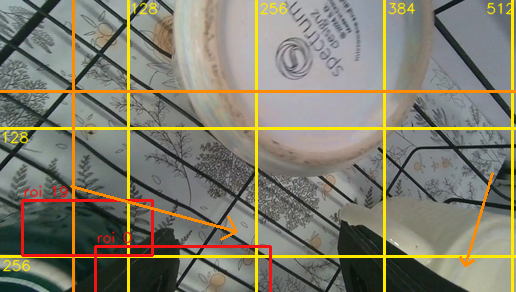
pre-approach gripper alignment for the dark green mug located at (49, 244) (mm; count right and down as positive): [-80, 1]
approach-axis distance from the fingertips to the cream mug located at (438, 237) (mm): 54
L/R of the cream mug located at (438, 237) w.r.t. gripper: right
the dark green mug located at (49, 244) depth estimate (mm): 96
